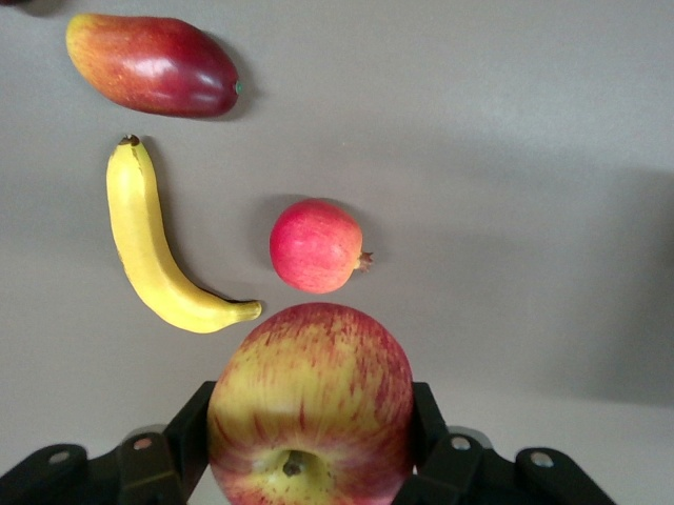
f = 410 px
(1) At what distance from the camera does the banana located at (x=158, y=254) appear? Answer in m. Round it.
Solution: 0.35
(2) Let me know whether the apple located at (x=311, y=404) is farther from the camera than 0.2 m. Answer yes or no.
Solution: no
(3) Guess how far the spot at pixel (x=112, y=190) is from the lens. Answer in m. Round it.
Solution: 0.33
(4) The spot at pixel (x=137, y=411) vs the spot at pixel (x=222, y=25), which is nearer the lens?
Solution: spot at pixel (x=222, y=25)
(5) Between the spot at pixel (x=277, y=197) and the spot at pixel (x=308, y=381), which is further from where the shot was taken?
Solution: spot at pixel (x=277, y=197)
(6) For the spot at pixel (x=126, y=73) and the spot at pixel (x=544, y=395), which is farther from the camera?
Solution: spot at pixel (x=544, y=395)
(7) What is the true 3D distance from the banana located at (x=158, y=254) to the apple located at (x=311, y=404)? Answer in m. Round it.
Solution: 0.28
